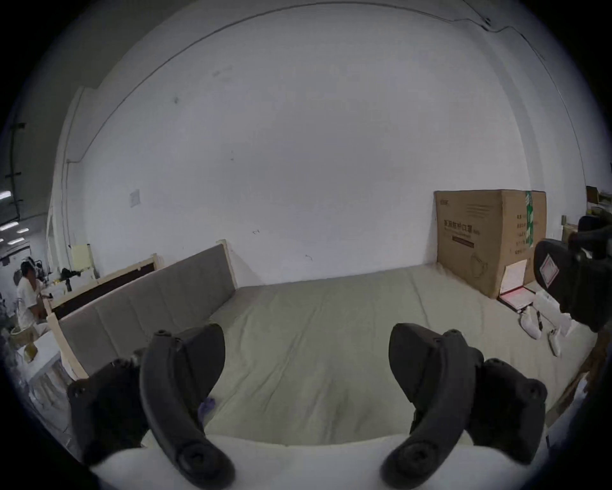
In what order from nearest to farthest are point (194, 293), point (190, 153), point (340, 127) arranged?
point (194, 293) → point (340, 127) → point (190, 153)

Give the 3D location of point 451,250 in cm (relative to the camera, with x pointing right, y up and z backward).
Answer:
(90.7, -2.8, -89.9)

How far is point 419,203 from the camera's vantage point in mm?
1037

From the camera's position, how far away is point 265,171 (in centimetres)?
111.7

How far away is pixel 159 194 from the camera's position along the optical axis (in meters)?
1.253

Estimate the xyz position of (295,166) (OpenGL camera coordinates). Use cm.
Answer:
(-7.2, 50.9, -108.7)

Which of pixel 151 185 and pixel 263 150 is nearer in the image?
pixel 263 150

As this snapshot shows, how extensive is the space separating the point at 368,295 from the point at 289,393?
62.5 centimetres

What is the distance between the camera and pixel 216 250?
1129mm

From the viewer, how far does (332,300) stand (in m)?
0.906

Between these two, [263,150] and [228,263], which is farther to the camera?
[228,263]

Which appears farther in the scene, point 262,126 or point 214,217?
point 214,217

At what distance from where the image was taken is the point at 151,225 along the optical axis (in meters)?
1.329

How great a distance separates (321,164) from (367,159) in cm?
29.4

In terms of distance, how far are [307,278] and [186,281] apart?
0.766 meters

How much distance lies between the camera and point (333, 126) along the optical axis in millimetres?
995

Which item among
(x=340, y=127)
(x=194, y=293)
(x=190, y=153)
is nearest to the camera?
(x=194, y=293)

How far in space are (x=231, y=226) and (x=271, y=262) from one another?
1.281 feet

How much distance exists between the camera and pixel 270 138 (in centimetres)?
106.1

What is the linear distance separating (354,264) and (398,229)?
0.377m

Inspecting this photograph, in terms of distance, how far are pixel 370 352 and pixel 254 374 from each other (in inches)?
15.34

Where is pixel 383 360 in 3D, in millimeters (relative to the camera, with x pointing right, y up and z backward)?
(240, -356, -461)

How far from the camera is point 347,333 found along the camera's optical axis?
63.2cm
